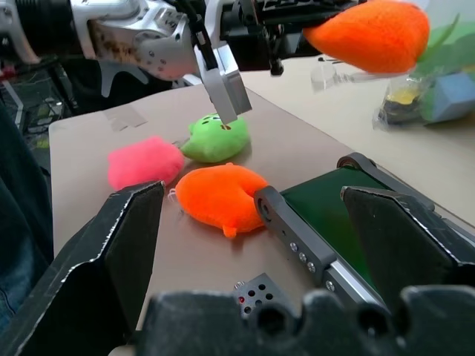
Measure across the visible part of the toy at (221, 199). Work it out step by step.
Real size ≈ 7.4 cm
Endpoints: (208, 224), (241, 166)
Size in pixels = √((241 − 208)² + (224 − 166)²) = 67 px
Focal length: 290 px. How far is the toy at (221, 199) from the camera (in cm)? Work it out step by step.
Depth = focal length × real size / size in pixels = 290 × 7.4 / 67 = 32.0 cm
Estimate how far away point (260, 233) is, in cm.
31.1
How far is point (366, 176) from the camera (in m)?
0.277
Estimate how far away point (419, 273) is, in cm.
6.5
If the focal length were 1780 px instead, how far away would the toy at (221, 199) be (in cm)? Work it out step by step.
Depth = focal length × real size / size in pixels = 1780 × 7.4 / 67 = 196.6 cm
